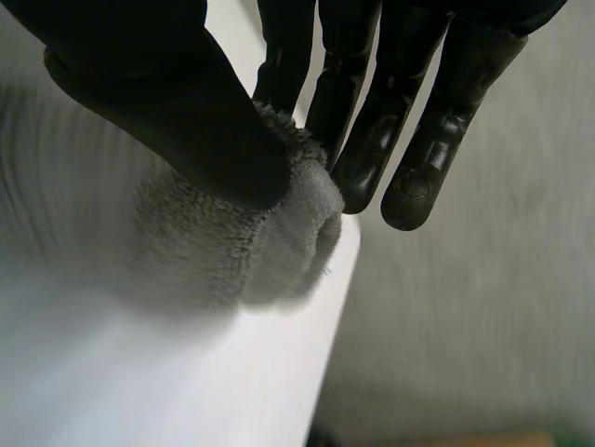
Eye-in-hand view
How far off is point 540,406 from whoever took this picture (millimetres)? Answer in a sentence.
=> Along the camera's viewing axis, point 540,406 is 718 mm out.
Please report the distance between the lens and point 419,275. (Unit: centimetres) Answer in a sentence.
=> The camera sees point 419,275 at a depth of 68 cm.
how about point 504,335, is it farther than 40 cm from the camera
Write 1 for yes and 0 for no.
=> 1
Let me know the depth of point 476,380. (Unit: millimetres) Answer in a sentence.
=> Point 476,380 lies at roughly 739 mm from the camera.
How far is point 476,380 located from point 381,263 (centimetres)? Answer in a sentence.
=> The vector from point 476,380 to point 381,263 has a length of 32 cm.
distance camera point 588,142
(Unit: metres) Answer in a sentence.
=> Seen from the camera, point 588,142 lies at a depth of 0.52 m.
